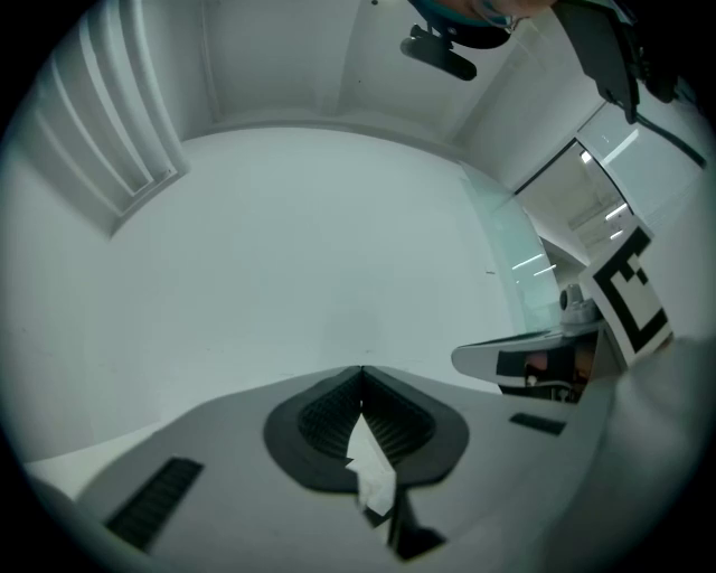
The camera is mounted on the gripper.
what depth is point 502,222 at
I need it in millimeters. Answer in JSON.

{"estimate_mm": 1033}

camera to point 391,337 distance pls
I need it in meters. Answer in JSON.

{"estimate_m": 0.575}

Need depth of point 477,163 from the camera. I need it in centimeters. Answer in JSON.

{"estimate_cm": 172.4}

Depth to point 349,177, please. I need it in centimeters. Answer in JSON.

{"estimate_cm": 79.2}

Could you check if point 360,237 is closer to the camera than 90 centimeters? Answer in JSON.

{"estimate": true}

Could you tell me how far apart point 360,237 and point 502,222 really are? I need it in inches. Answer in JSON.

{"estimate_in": 47.2}

